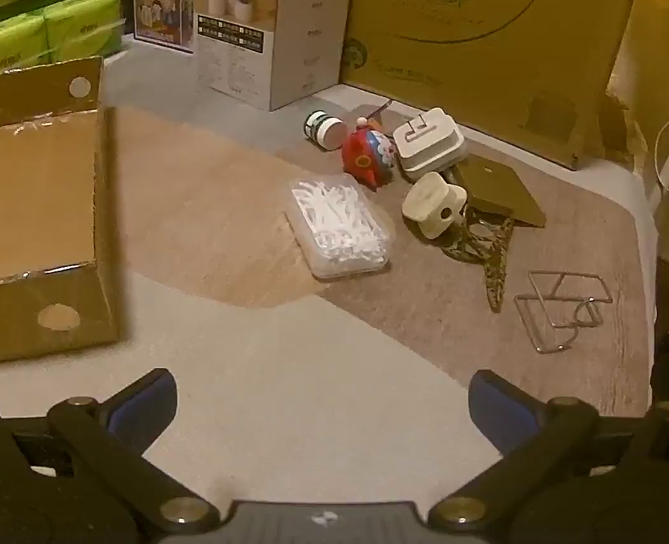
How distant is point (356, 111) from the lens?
0.514 metres

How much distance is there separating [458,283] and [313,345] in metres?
0.123

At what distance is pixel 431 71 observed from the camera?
511 millimetres

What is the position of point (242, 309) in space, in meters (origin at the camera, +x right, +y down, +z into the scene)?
(-0.058, 0.023, 0.293)

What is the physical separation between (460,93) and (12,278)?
0.486 meters

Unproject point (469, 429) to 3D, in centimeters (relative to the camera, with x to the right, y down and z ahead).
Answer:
(7.8, 9.1, 25.3)

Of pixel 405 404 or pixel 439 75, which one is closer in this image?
pixel 405 404

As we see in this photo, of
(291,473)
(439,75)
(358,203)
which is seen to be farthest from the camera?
(439,75)

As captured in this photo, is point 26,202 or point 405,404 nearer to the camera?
point 405,404

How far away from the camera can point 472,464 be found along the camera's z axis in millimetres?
237

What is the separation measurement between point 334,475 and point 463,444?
75 millimetres

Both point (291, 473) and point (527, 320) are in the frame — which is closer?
point (291, 473)

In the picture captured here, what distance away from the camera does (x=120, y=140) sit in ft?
1.374

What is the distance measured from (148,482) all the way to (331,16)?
0.534 meters

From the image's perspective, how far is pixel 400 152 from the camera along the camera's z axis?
416mm

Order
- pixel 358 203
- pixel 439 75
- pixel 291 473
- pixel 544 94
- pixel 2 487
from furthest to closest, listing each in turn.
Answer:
pixel 439 75, pixel 544 94, pixel 358 203, pixel 291 473, pixel 2 487

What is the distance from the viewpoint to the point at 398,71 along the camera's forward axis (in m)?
0.532

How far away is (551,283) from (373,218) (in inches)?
6.07

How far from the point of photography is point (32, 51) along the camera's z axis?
462mm

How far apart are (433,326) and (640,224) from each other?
31.2 centimetres

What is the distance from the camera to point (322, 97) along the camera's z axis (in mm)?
537

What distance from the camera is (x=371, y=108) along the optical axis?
526mm

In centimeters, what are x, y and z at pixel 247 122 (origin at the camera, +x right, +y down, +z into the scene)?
(-9.1, -15.6, 47.0)
